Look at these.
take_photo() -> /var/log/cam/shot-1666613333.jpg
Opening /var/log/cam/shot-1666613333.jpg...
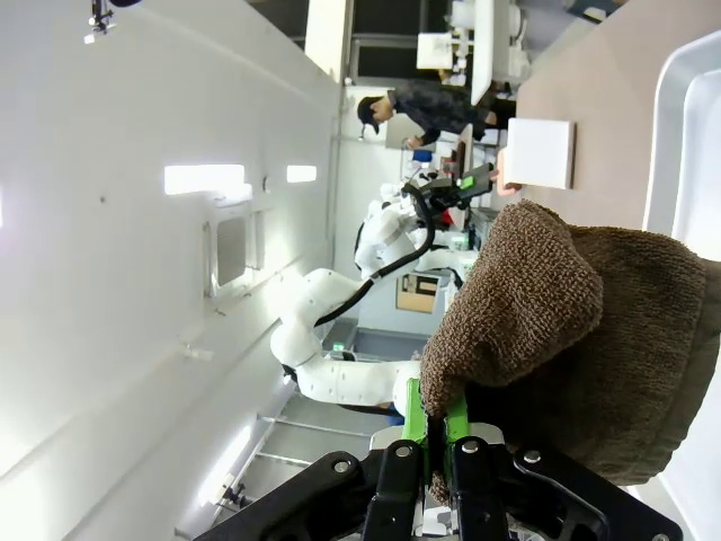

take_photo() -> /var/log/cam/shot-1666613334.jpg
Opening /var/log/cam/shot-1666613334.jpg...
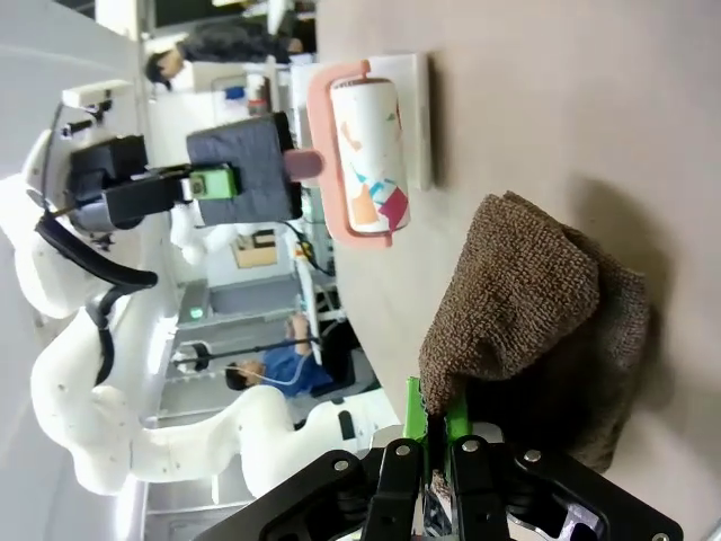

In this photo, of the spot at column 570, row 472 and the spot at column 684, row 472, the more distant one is the spot at column 684, row 472.
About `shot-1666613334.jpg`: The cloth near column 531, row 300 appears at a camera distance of 106 mm.
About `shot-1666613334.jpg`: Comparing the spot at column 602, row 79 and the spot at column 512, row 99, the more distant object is the spot at column 512, row 99.
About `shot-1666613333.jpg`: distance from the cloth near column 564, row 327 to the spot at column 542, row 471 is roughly 39 mm
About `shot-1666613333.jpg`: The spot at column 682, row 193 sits 263 mm from the camera.
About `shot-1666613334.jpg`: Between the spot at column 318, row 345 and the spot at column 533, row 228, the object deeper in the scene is the spot at column 318, row 345.
